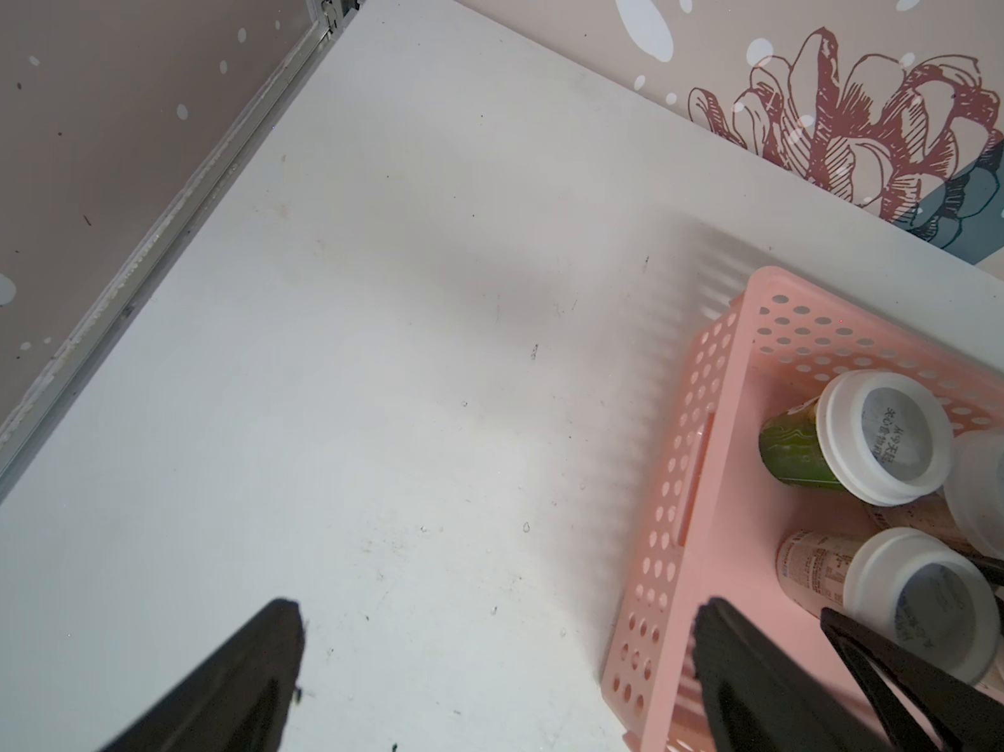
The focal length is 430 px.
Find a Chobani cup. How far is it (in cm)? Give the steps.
Location: (894, 580)
Edges: (875, 630), (919, 531)
Size in the image = sqrt((919 - 875)^2 + (630 - 531)^2) = 108 px
Real size: about 5.1 cm
Depth = focal length * real size / size in the image = 430 * 5.1 / 108 = 20.3 cm
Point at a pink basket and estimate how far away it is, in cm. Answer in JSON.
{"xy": [814, 331], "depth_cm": 27.3}
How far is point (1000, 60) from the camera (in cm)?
28.8
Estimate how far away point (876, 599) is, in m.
0.199
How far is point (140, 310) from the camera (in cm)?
27.1
